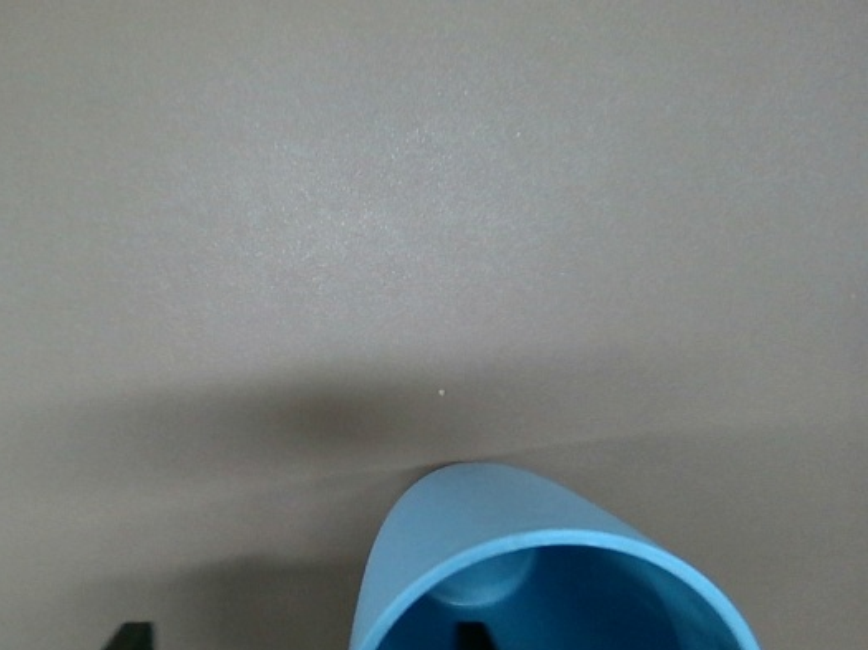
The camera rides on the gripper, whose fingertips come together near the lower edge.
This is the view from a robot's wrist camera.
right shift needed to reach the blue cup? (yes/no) yes
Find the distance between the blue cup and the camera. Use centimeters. 17 centimetres
